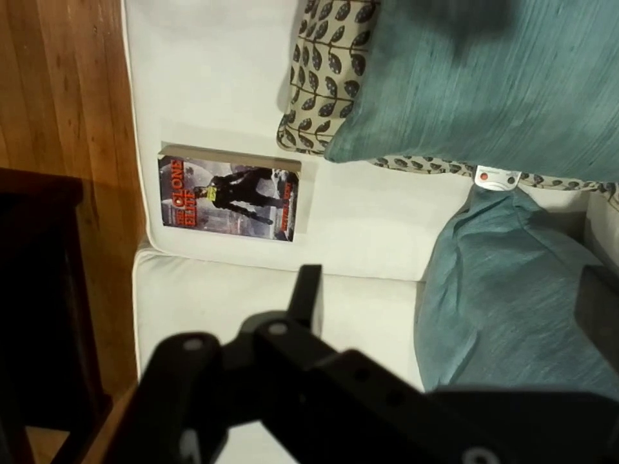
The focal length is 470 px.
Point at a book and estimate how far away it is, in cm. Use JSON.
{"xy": [227, 191], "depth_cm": 60.0}
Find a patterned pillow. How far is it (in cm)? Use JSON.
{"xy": [331, 53], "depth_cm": 43.8}
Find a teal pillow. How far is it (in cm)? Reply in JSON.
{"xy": [605, 91], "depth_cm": 31.9}
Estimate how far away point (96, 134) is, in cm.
110.1
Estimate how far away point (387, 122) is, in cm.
34.8
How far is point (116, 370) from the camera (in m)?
1.47
